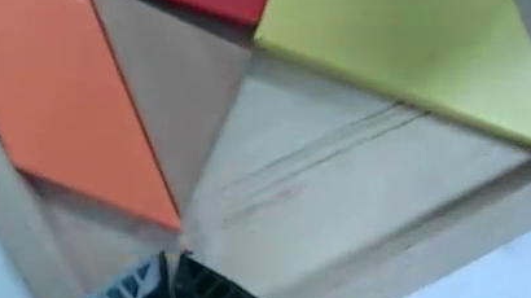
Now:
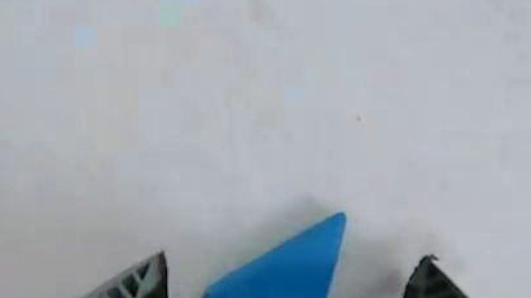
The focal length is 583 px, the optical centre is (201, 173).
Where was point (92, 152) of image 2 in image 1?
out of view
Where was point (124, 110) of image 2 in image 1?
out of view
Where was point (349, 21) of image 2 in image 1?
out of view
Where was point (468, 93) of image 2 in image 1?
out of view
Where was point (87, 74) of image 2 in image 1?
out of view
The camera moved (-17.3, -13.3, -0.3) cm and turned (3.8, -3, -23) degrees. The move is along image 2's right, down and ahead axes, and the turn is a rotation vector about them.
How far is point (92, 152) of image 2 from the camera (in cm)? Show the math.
Match in image 1: out of view, so can't triangulate
Depth ≈ 11.9 cm
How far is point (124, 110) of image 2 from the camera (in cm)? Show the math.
Match in image 1: out of view, so can't triangulate
Depth ≈ 11.8 cm
